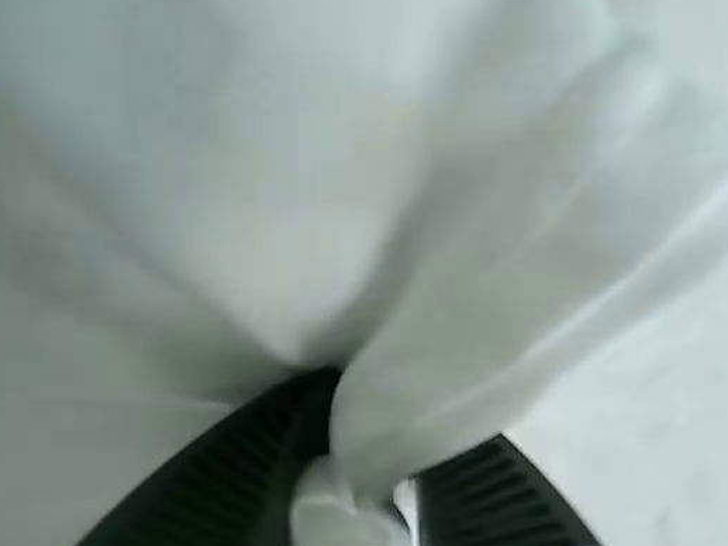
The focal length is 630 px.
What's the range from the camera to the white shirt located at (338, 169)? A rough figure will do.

11 cm.

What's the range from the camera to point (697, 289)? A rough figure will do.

10 cm.

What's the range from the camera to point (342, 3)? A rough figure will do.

9 cm.

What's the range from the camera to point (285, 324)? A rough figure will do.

12 cm.

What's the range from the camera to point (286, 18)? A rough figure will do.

9 cm.

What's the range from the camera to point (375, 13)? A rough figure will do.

9 cm.

